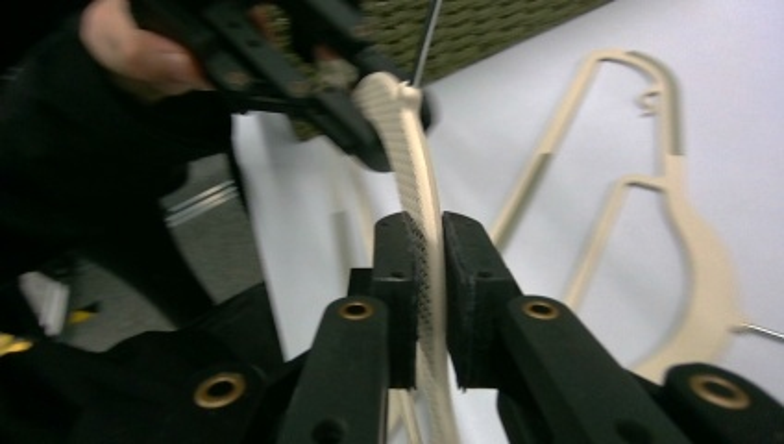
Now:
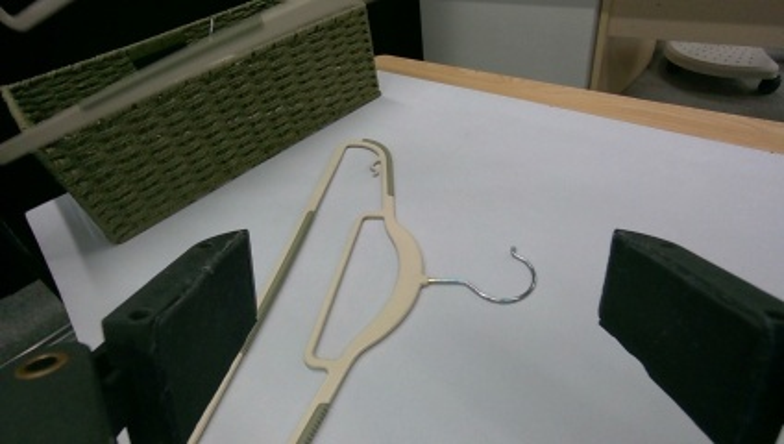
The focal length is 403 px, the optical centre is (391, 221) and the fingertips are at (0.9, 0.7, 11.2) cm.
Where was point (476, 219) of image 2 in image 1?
out of view
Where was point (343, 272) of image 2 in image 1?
[595, 259]
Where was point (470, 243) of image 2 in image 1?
out of view
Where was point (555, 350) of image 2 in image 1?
out of view
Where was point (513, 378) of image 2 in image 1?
out of view
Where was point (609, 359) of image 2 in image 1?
out of view
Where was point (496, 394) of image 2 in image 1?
out of view
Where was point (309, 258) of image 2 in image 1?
[541, 224]
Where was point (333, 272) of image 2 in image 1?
[578, 258]
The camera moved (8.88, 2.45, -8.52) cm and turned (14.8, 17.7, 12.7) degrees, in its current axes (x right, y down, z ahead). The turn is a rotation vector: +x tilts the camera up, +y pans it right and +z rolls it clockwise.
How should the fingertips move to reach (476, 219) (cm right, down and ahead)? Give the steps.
In image 1: out of view, so can't triangulate
Estimated depth ≈ 34.2 cm
Right of the camera = (x − centre x) × depth ÷ focal length = (476 − 391) × 34.2 ÷ 403 = 7.2 cm
Down from the camera = (y − centre y) × depth ÷ focal length = (219 − 221) × 34.2 ÷ 403 = -0.2 cm
Offset = (right, down, depth) − fingertips = (7.2, -0.2, 34.2) − (0.9, 0.7, 11.2) = (6.3, -0.9, 23.0) cm
Between the fingers? no
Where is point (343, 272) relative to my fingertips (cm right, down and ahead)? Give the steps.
In image 1: (595, 259)
Lens distortion: small
With the camera's turn undone = (595, 259) rotated by (-14.8, -17.7, -12.7) degrees = (476, 328)
Parallax in x = 476 − 343 = 133 px
Pixels from centre = 476 − 391 = 85 px
Depth = (focal length × move right − pixels from centre × move ahead) ÷ parallax = (403 × 8.88 − 85 × (-8.52)) ÷ 133 = (3578.64 − (-724.2)) ÷ 133 = 4302.84 ÷ 133 = 32.4 cm
Right of the camera = (x − centre x) × depth ÷ focal length = (343 − 391) × 32.4 ÷ 403 = -3.9 cm
Down from the camera = (y − centre y) × depth ÷ focal length = (272 − 221) × 32.4 ÷ 403 = 4.1 cm
Offset = (right, down, depth) − fingertips = (-3.9, 4.1, 32.4) − (0.9, 0.7, 11.2) = (-4.8, 3.4, 21.2) cm
Between the fingers? no
